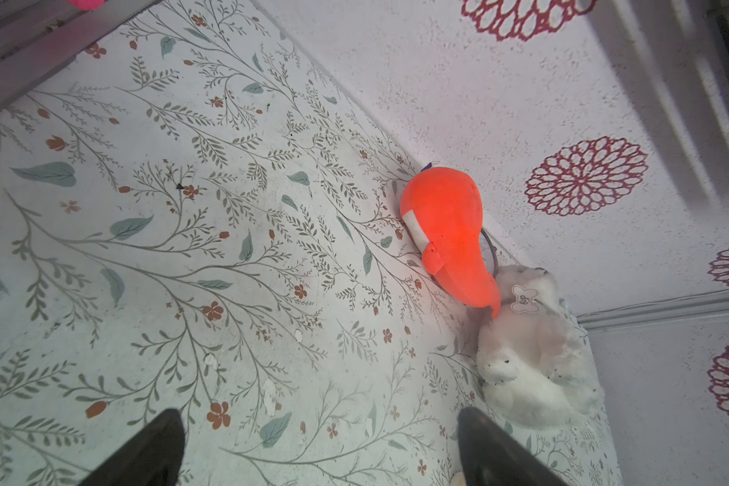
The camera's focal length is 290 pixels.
The white plush dog near (535, 363) — how far ahead of the fingertips along the approach axis? [centimeters] Leave out the unit.
21.0
left or right for the white plush dog near (535, 363)
right
